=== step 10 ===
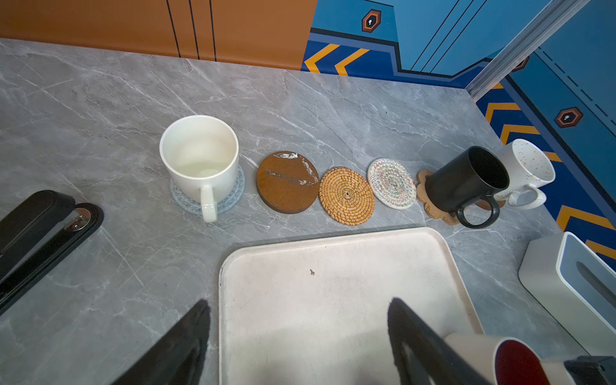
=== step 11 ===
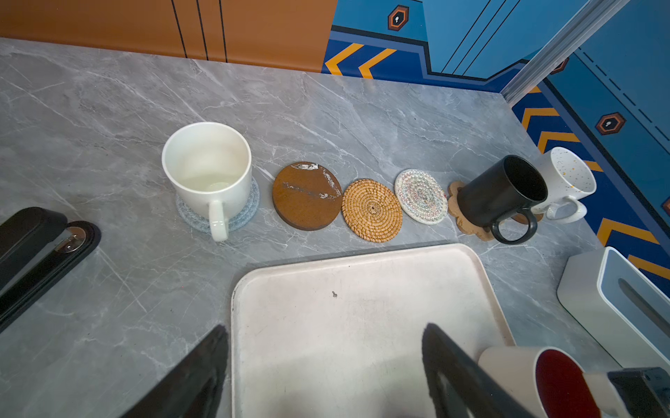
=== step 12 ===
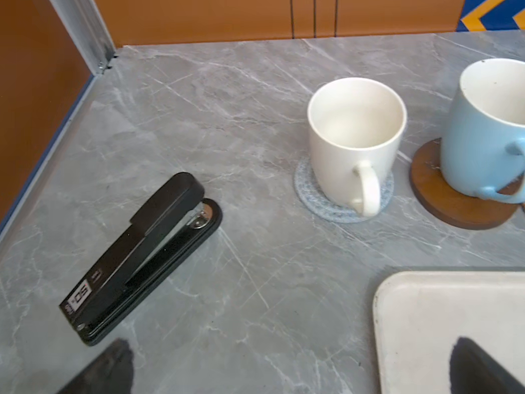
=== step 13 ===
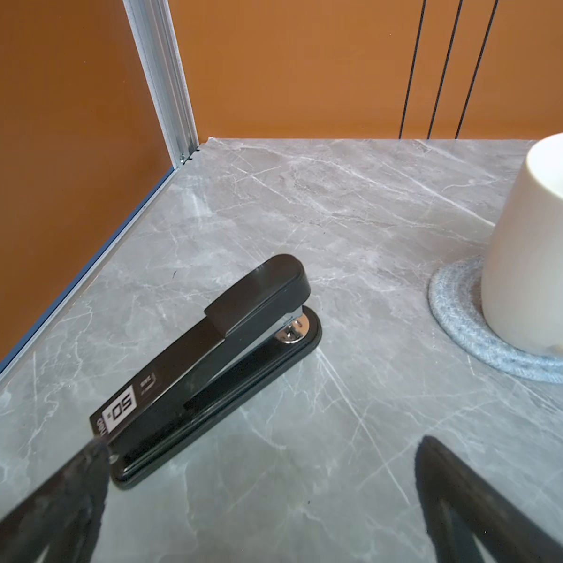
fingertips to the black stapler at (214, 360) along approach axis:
7.6 cm
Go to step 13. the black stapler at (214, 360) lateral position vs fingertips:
left 2.5 cm
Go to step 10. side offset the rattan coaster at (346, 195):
right 8.8 cm
